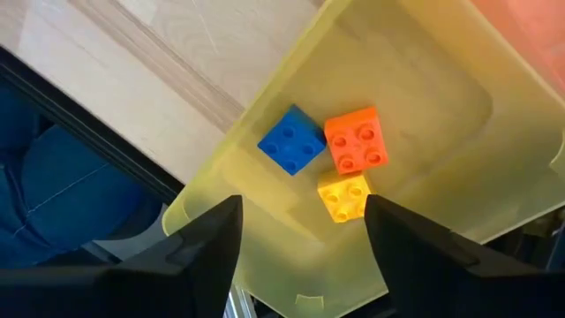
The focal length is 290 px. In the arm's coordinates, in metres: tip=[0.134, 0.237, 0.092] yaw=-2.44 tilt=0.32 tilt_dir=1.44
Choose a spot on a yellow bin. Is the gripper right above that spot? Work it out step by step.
Yellow bin: at (459, 116)
Going straight down, the gripper lands at: (329, 122)
Error right in the image: about 0.075 m
Error up in the image: about 0.005 m
Image right, in the arm's axes = (cos(yaw), sin(yaw)) = (cos(-2.44), sin(-2.44)) = (-0.764, -0.645)
Image up, in the arm's axes = (-sin(yaw), cos(yaw)) = (0.645, -0.764)
Move = error right * image right + error up * image up = 0.075 * (-0.764, -0.645) + 0.005 * (0.645, -0.764) = (-0.054, -0.052) m
New position = tip + move = (0.134, 0.237) + (-0.054, -0.052) = (0.080, 0.185) m
Length of the move = sqrt((-0.054)^2 + (-0.052)^2) = 0.075 m
Lined up (within 0.02 m)? 0.075 >= 0.02, so no
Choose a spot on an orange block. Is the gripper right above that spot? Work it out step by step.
Orange block: at (357, 140)
Going straight down, the gripper lands at: (329, 122)
Error right in the image: about 0.018 m
Error up in the image: about -0.006 m
Image right, in the arm's axes = (cos(yaw), sin(yaw)) = (cos(-2.44), sin(-2.44)) = (-0.764, -0.645)
Image up, in the arm's axes = (-sin(yaw), cos(yaw)) = (0.645, -0.764)
Move = error right * image right + error up * image up = 0.018 * (-0.764, -0.645) + (-0.006) * (0.645, -0.764) = (-0.018, -0.007) m
New position = tip + move = (0.134, 0.237) + (-0.018, -0.007) = (0.116, 0.230) m
Length of the move = sqrt((-0.018)^2 + (-0.007)^2) = 0.019 m
Lined up (within 0.02 m)? 0.019 < 0.02, so yes
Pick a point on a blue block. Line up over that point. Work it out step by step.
Blue block: at (291, 142)
Going straight down, the gripper lands at: (329, 122)
Error right in the image: about -0.022 m
Error up in the image: about -0.012 m
Image right, in the arm's axes = (cos(yaw), sin(yaw)) = (cos(-2.44), sin(-2.44)) = (-0.764, -0.645)
Image up, in the arm's axes = (-sin(yaw), cos(yaw)) = (0.645, -0.764)
Move = error right * image right + error up * image up = -0.022 * (-0.764, -0.645) + (-0.012) * (0.645, -0.764) = (0.009, 0.023) m
New position = tip + move = (0.134, 0.237) + (0.009, 0.023) = (0.143, 0.260) m
Length of the move = sqrt(0.009^2 + 0.023^2) = 0.025 m
Lined up already (within 0.02 m)? 0.025 >= 0.02, so no
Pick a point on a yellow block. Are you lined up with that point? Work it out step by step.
Yellow block: at (343, 196)
Going straight down, the gripper lands at: (329, 122)
Error right in the image: about 0.014 m
Error up in the image: about -0.047 m
Image right, in the arm's axes = (cos(yaw), sin(yaw)) = (cos(-2.44), sin(-2.44)) = (-0.764, -0.645)
Image up, in the arm's axes = (-sin(yaw), cos(yaw)) = (0.645, -0.764)
Move = error right * image right + error up * image up = 0.014 * (-0.764, -0.645) + (-0.047) * (0.645, -0.764) = (-0.041, 0.027) m
New position = tip + move = (0.134, 0.237) + (-0.041, 0.027) = (0.093, 0.264) m
Length of the move = sqrt((-0.041)^2 + 0.027^2) = 0.049 m
Lined up (within 0.02 m)? 0.049 >= 0.02, so no
